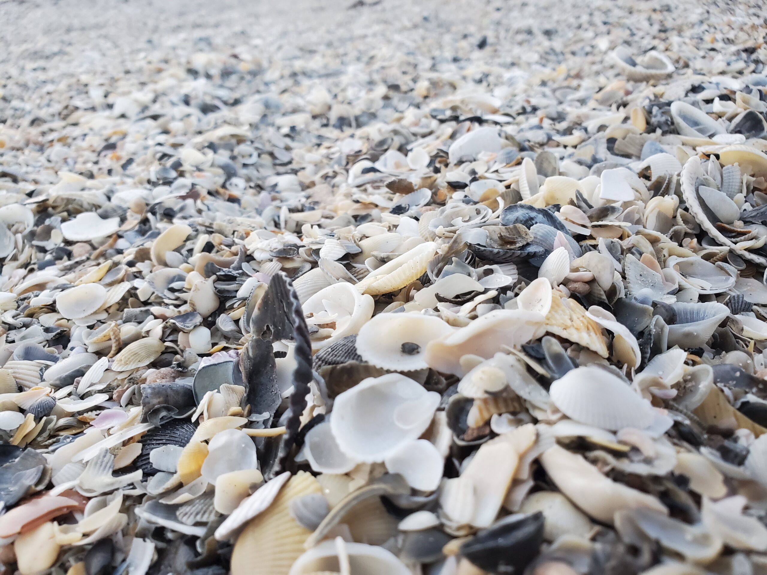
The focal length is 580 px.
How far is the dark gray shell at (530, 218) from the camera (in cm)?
20.8
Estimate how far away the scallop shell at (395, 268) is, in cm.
19.0
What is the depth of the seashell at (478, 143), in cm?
32.8
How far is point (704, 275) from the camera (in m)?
0.200
